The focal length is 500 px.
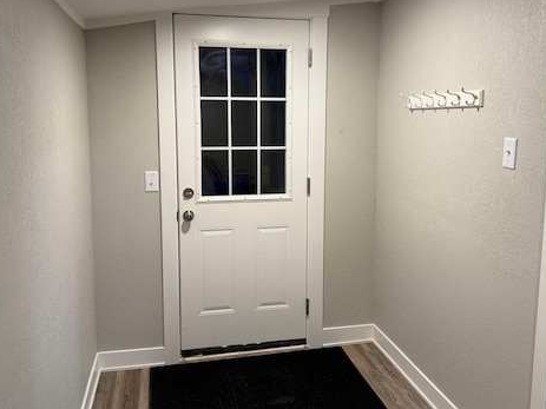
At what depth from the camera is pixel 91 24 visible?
258 cm

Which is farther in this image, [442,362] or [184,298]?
[184,298]

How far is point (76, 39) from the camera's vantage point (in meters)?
2.40

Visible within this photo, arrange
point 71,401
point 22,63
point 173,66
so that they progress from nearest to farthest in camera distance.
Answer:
1. point 22,63
2. point 71,401
3. point 173,66

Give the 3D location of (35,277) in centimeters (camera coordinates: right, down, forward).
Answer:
(-77, 24, 164)

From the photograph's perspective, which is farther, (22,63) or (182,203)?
(182,203)

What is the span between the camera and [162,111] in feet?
9.03

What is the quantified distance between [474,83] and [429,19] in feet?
1.69

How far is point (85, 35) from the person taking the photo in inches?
103

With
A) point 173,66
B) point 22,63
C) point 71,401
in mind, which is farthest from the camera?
point 173,66

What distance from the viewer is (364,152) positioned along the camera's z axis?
122 inches

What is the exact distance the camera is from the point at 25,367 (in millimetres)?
1511

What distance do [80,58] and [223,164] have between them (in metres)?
0.94

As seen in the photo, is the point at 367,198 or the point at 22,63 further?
the point at 367,198

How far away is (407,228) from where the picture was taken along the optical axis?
2.79m

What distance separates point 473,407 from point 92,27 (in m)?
2.62

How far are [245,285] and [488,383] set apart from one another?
145cm

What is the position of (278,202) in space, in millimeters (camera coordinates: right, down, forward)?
(36, -16, 3027)

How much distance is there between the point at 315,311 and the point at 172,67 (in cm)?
172

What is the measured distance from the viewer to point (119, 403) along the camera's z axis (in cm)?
265

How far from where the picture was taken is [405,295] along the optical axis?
2.86 m

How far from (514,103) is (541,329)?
83 centimetres

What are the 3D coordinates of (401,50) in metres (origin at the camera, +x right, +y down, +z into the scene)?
(0.71, -0.86, 2.73)
